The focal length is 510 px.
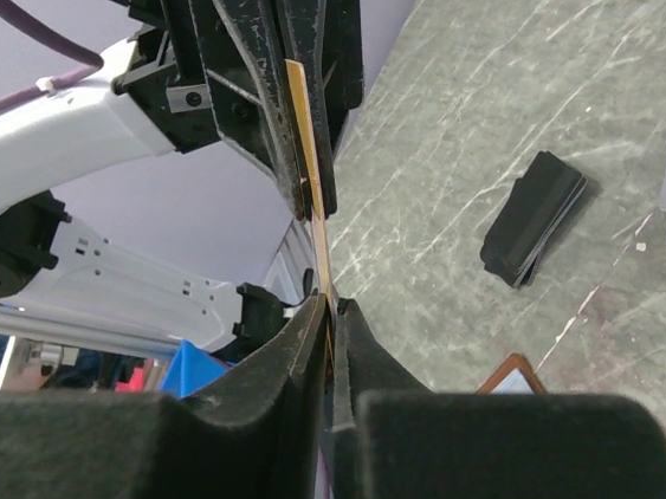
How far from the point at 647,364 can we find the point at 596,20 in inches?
11.08

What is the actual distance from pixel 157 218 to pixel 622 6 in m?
0.67

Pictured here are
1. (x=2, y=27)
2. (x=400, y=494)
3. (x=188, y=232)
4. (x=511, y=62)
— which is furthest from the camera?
(x=188, y=232)

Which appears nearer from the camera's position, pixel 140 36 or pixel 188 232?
pixel 140 36

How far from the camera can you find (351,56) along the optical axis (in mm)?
198

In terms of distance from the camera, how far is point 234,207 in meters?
0.84

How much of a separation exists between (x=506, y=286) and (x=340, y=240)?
32.7 centimetres

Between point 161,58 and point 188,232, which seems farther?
point 188,232

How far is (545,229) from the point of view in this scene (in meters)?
0.38

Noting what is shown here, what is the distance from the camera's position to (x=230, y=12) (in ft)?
0.49

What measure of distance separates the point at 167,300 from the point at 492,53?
413 mm

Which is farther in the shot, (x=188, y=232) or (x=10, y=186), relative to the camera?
(x=188, y=232)

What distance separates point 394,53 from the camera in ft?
2.38

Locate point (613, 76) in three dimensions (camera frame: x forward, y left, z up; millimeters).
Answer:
(381, -215, 133)

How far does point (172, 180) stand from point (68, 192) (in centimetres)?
14.5

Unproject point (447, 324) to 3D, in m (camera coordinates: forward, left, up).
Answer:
(0.472, -0.106, -0.069)

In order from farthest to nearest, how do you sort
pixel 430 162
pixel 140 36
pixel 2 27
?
pixel 2 27 > pixel 430 162 > pixel 140 36

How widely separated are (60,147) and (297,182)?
0.808 feet

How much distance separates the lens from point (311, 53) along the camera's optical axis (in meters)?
0.15

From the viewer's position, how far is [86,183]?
0.76m

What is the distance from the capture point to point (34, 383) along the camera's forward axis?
1035 mm

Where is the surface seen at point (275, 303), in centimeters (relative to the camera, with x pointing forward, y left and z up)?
(60.0, 6.7, -6.2)

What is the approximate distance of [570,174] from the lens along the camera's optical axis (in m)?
0.38
